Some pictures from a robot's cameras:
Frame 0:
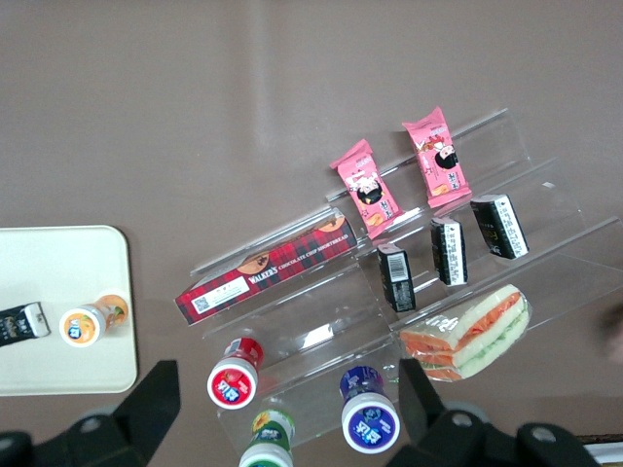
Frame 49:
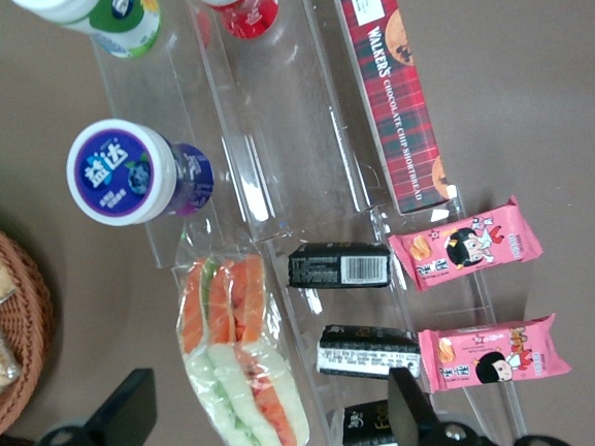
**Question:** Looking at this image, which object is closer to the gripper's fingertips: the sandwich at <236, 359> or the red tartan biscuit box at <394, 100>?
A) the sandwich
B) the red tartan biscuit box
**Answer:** A) the sandwich

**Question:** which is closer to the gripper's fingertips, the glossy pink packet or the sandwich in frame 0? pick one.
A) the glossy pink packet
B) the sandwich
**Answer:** B) the sandwich

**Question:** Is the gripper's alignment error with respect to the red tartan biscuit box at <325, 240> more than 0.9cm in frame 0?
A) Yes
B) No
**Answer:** A) Yes

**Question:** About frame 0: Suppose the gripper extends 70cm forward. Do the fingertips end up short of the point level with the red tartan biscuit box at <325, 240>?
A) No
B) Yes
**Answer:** A) No

